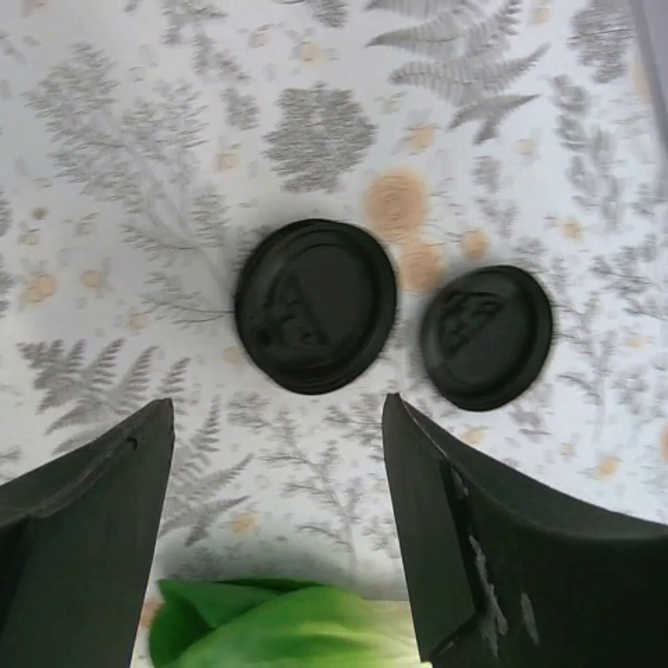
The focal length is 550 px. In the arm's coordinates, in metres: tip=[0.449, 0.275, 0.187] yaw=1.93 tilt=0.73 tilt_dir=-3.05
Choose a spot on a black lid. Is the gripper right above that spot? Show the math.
Black lid: pixel (317, 284)
Where the gripper would land: (214, 323)
Error right in the picture ≈ 0.053 m
Error up in the picture ≈ 0.023 m
Picture right, in the arm's axes = (cos(yaw), sin(yaw)) = (cos(1.93), sin(1.93)) = (-0.352, 0.936)
Picture up, in the arm's axes = (-sin(yaw), cos(yaw)) = (-0.936, -0.352)
Move = error right × picture right + error up × picture up = 0.053 × (-0.352, 0.936) + 0.023 × (-0.936, -0.352) = (-0.040, 0.042) m
Target = tip + move = (0.449, 0.275) + (-0.040, 0.042) = (0.409, 0.317) m
Length of the move = √((-0.040)² + 0.042²) = 0.058 m
Lined up (within 0.02 m)? 0.058 ≥ 0.02, so no
